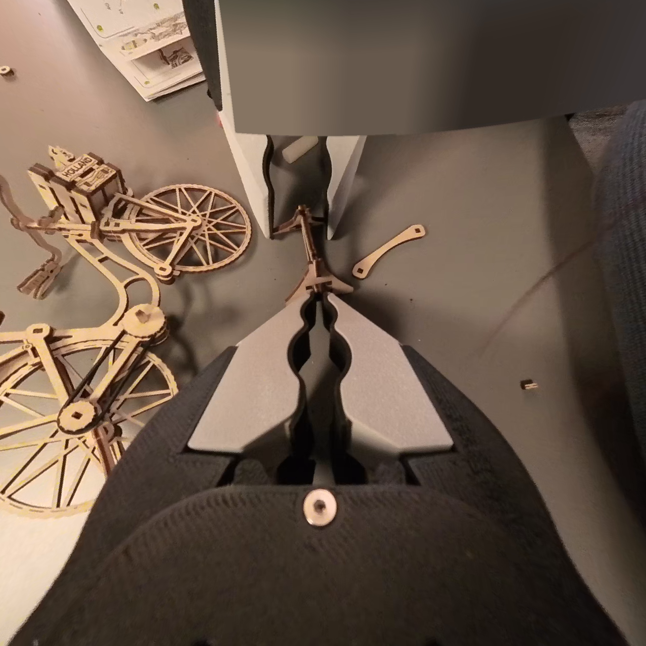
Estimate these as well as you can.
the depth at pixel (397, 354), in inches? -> 3.7 in
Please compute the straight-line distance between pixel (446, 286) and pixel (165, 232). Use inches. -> 6.6 in
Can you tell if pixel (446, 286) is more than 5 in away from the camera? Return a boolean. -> True
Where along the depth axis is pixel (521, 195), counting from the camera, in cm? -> 18.5 cm
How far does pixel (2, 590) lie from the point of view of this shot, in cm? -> 11.4 cm
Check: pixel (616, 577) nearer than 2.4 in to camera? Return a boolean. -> False
